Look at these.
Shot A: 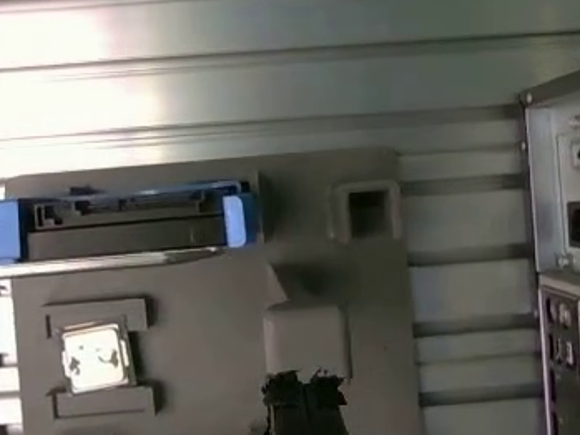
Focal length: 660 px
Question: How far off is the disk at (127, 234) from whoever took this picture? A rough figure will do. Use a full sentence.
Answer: Measured from the camera, the disk at (127, 234) is 21 cm away.

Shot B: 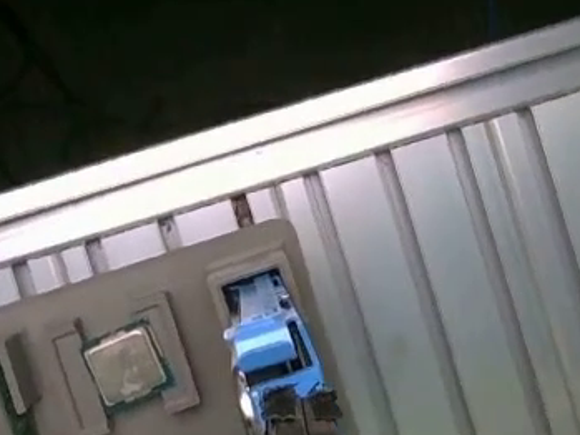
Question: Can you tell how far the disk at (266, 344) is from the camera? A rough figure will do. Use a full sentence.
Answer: Looking through the camera, the disk at (266, 344) is about 19 cm away.

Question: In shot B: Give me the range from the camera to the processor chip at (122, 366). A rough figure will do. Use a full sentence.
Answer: Looking through the camera, the processor chip at (122, 366) is about 32 cm away.

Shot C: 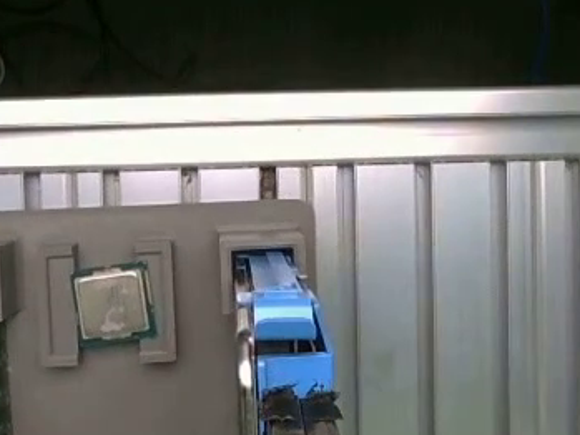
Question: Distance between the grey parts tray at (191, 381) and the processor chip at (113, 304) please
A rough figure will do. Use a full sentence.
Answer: The grey parts tray at (191, 381) and the processor chip at (113, 304) sit about 6 cm from each other.

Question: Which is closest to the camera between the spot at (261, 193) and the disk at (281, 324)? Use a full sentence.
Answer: Of the spot at (261, 193) and the disk at (281, 324), the one in front from the camera's view is the disk at (281, 324).

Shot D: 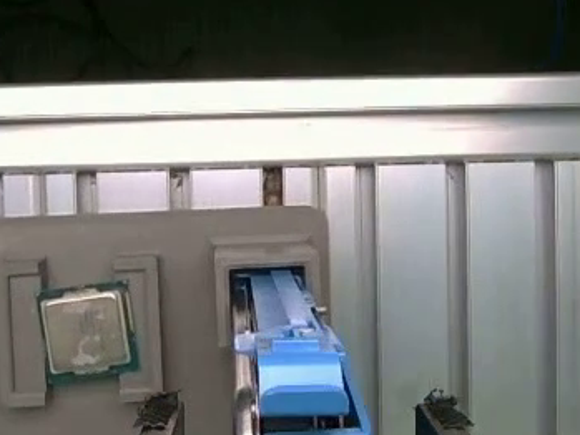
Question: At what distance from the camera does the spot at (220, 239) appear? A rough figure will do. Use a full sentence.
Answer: The estimated depth of the spot at (220, 239) from the camera is 27 cm.

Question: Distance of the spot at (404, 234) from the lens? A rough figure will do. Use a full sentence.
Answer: The camera sees the spot at (404, 234) at a depth of 29 cm.

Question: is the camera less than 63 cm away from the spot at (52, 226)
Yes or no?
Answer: Yes

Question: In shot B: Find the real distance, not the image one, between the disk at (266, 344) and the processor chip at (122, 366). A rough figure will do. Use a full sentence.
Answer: The distance from the disk at (266, 344) to the processor chip at (122, 366) is 16 cm.

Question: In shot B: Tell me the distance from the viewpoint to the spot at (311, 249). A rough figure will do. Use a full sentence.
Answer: The spot at (311, 249) sits 35 cm from the camera.

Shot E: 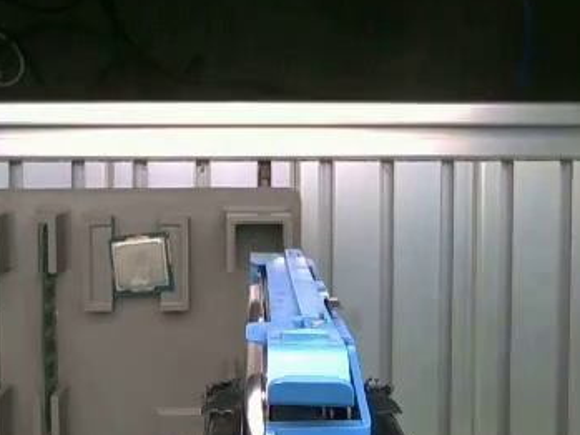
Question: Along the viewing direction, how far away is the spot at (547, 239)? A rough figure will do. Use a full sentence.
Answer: The camera is separated from the spot at (547, 239) by 44 cm.

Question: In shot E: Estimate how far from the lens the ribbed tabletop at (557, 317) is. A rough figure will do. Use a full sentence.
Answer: The z-distance from the camera to the ribbed tabletop at (557, 317) is 45 cm.

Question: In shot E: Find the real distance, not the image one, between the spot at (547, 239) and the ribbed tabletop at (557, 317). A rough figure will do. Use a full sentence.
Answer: In the real scene, the spot at (547, 239) and the ribbed tabletop at (557, 317) are separated by 5 cm, point to point.

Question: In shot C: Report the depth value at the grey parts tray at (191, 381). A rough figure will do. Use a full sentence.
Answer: The grey parts tray at (191, 381) is at a depth of 33 cm.

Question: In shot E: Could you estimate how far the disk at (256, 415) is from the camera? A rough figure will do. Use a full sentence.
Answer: The camera sees the disk at (256, 415) at a depth of 14 cm.

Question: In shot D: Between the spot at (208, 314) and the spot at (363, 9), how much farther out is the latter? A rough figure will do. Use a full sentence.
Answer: The spot at (363, 9) is more remote from the camera than the spot at (208, 314) by 83 cm.

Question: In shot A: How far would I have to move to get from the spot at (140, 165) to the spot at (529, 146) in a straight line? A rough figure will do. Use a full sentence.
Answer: The straight-line distance between the spot at (140, 165) and the spot at (529, 146) is 22 cm.

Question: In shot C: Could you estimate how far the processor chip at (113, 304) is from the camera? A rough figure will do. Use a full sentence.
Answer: The camera sees the processor chip at (113, 304) at a depth of 31 cm.

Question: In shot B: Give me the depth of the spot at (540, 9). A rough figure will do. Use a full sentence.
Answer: Measured from the camera, the spot at (540, 9) is 121 cm away.

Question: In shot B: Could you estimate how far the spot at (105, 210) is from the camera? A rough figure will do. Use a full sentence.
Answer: The depth of the spot at (105, 210) is 34 cm.

